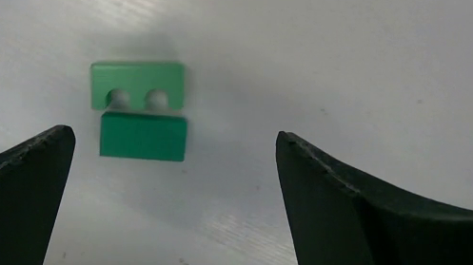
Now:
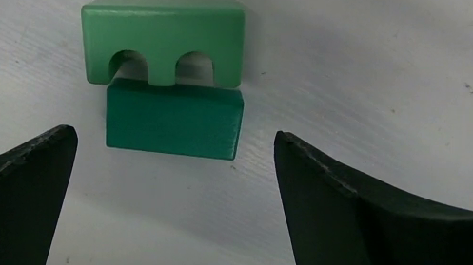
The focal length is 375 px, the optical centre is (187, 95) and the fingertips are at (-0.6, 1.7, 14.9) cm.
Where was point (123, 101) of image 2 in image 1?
[111, 122]
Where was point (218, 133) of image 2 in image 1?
[172, 143]
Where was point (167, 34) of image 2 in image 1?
[139, 78]
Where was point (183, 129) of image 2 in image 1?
[150, 140]
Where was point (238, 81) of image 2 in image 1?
[182, 105]
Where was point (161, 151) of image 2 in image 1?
[136, 155]
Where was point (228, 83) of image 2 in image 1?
[175, 105]
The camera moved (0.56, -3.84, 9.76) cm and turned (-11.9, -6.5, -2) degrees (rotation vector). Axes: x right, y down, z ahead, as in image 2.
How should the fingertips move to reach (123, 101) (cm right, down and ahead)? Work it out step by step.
Match in image 1: (111, 122)
Lens distortion: small
With the camera's turn undone = (111, 122) rotated by (11.9, 6.5, 2) degrees = (155, 42)
Shift in y = 42 - 101 = -59 px
Pixels from centre = 42 - 95 = -53 px
Depth = (focal length * move down - pixels from centre * move ahead) / shift = (375 * (-3.84) - (-53) * 9.76) / (-59) = (-1440 - (-517.28)) / (-59) = -922.72 / (-59) = 15.6 cm
Right of the camera = (x - centre x) * depth / focal length = (123 - 187) * 15.6 / 375 = -2.7 cm
Down from the camera = (y - centre y) * depth / focal length = (101 - 95) * 15.6 / 375 = 0.2 cm
From the fingertips = (right, down, depth) - fingertips = (-2.7, 0.2, 15.6) - (-0.6, 1.7, 14.9) = (-2.1, -1.5, 0.7) cm
Would closing now pinch that exact spot? no
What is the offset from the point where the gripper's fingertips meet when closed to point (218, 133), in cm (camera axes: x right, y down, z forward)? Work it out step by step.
Match in image 1: (172, 143)
Lens distortion: small
With the camera's turn undone = (172, 143) rotated by (11.9, 6.5, 2) degrees = (214, 65)
Shift in y = 65 - 133 = -68 px
Pixels from centre = 65 - 95 = -30 px
Depth = (focal length * move down - pixels from centre * move ahead) / shift = (375 * (-3.84) - (-30) * 9.76) / (-68) = (-1440 - (-292.8)) / (-68) = -1147.2 / (-68) = 16.9 cm
Right of the camera = (x - centre x) * depth / focal length = (218 - 187) * 16.9 / 375 = 1.4 cm
Down from the camera = (y - centre y) * depth / focal length = (133 - 95) * 16.9 / 375 = 1.7 cm
From the fingertips = (right, down, depth) - fingertips = (1.4, 1.7, 16.9) - (-0.6, 1.7, 14.9) = (2.0, 0.0, 2.0) cm
Would closing now pinch that exact spot? maybe
